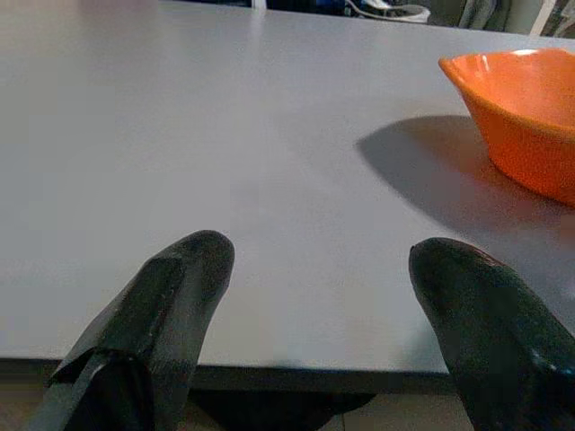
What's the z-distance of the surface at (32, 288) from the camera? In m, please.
Close to 0.150 m.
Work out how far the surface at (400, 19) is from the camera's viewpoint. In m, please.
It's about 0.803 m away.
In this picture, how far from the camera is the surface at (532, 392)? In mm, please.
Roughly 60 mm from the viewpoint.
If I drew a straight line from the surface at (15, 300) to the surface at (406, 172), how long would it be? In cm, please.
Straight line: 22.4 cm.
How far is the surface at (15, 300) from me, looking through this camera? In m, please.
That's 0.145 m.
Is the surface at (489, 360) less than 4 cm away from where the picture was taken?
No.
